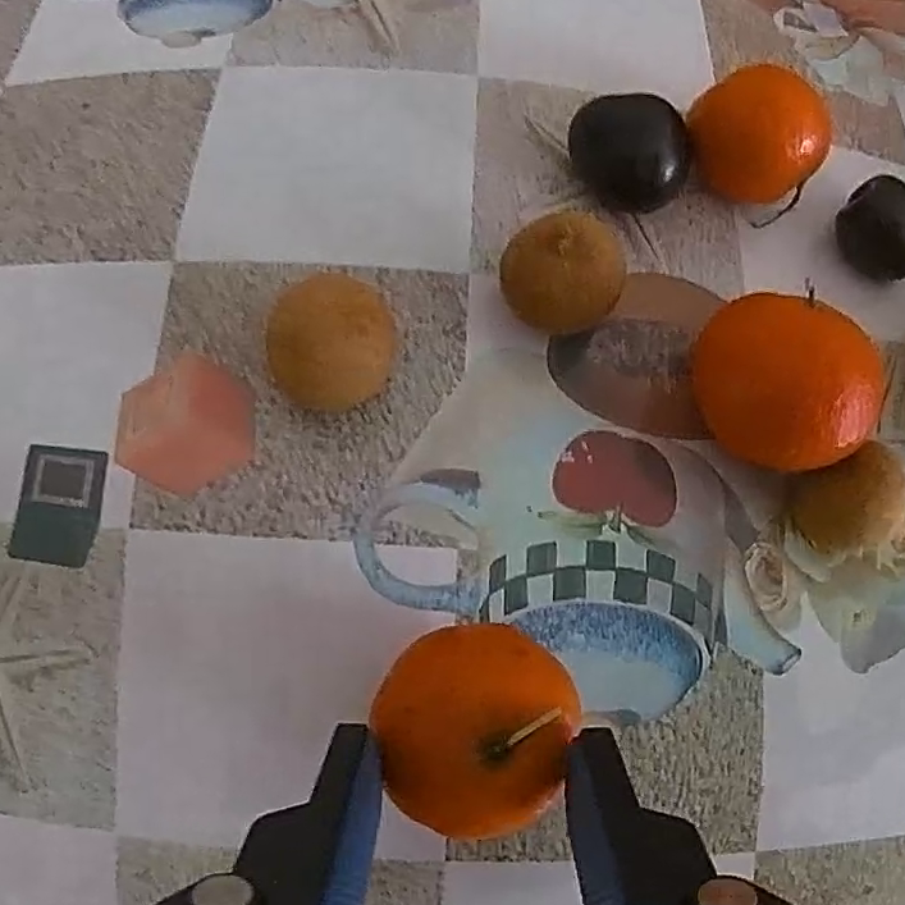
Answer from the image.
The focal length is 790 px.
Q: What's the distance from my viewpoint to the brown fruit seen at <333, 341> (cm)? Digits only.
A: 13.8
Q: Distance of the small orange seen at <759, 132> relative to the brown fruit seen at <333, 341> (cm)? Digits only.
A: 10.5
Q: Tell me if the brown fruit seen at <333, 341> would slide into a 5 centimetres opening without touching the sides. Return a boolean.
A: true
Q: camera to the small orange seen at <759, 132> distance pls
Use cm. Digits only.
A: 15.0
